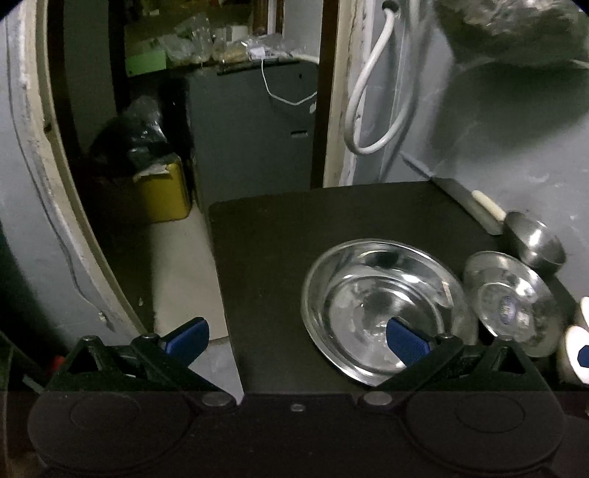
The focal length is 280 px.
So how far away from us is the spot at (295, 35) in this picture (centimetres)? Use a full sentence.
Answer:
The z-distance from the camera to the spot at (295, 35) is 102.8 centimetres.
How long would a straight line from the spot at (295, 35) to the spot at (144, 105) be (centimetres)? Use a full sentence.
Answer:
The straight-line distance between the spot at (295, 35) and the spot at (144, 105) is 90.4 centimetres.
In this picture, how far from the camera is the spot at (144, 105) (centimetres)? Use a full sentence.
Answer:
The distance from the camera to the spot at (144, 105) is 122.2 centimetres.
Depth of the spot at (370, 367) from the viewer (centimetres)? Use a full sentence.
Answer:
The range from the camera to the spot at (370, 367) is 20.6 centimetres.
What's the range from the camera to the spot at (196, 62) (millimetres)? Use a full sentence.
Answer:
Measured from the camera, the spot at (196, 62) is 1259 millimetres away.
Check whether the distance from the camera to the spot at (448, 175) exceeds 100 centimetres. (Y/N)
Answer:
N
